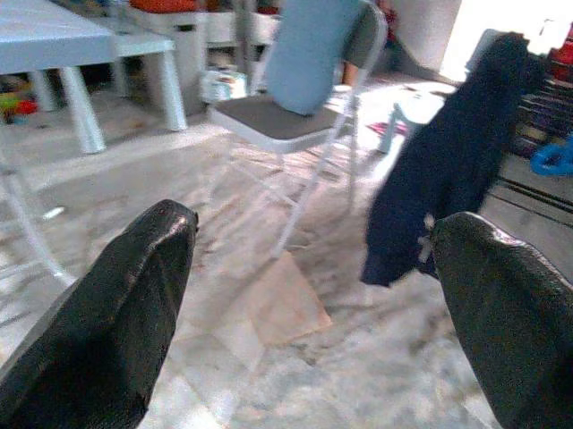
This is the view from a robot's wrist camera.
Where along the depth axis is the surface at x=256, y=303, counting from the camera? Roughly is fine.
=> 1.07 meters
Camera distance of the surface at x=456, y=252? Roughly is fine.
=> 0.09 meters
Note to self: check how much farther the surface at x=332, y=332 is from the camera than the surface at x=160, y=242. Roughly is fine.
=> 0.93 meters
